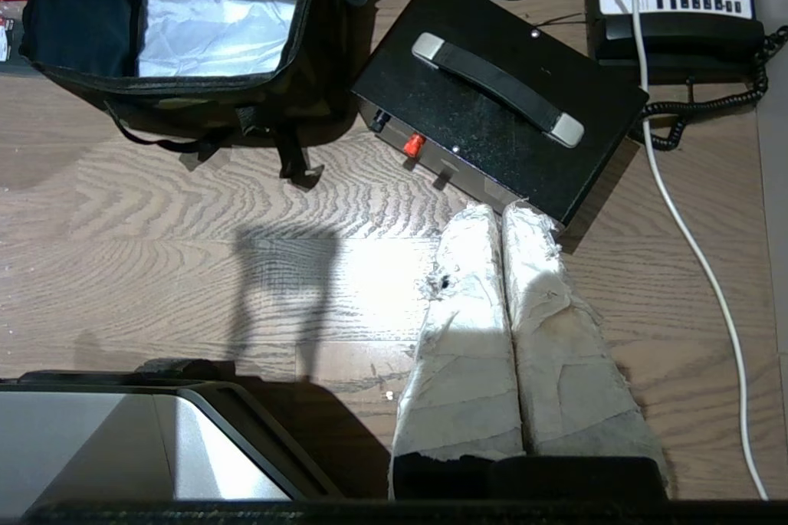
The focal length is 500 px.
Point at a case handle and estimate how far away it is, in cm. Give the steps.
Position in the image: (434, 50)
Opposite edges: (418, 38), (581, 137)
Size in pixels = √((581 - 418)² + (137 - 38)²) = 191 px
True size ≈ 19.9 cm
Depth = focal length · true size / size in pixels = 500 · 19.9 / 191 = 52.1 cm
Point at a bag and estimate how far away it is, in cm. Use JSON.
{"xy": [83, 12], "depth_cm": 58.4}
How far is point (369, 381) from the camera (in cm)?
61.9
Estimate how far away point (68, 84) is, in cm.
51.5
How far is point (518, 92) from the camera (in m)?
0.496
